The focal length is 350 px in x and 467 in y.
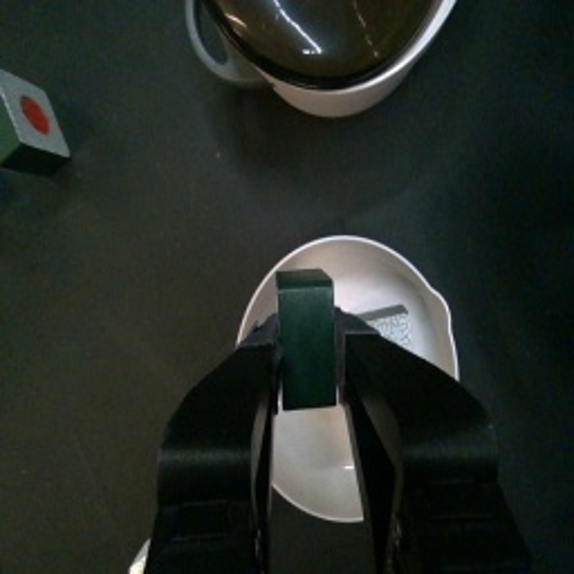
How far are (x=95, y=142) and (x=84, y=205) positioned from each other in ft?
0.104

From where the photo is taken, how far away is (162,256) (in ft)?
0.743

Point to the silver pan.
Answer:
(315, 45)

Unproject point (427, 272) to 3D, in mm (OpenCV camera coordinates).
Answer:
(81, -6, 207)

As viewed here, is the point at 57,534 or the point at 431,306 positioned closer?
the point at 431,306

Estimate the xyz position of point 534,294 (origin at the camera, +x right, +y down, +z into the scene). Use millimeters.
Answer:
(141, 4, 201)

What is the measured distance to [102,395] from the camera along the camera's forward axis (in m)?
0.236

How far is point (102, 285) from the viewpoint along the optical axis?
0.763 ft

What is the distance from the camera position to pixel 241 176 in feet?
0.715

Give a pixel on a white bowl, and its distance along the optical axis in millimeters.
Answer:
[326,476], 212 millimeters

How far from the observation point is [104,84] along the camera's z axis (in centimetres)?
22.7

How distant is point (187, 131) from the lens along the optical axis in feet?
0.726

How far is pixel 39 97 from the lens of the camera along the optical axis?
0.220 meters

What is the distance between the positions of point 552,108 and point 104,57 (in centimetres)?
27.2

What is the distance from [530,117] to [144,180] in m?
0.232

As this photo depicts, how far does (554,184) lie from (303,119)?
0.478 feet

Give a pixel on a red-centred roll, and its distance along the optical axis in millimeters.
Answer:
[34, 124], 208 millimeters

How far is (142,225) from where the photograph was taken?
0.746 ft
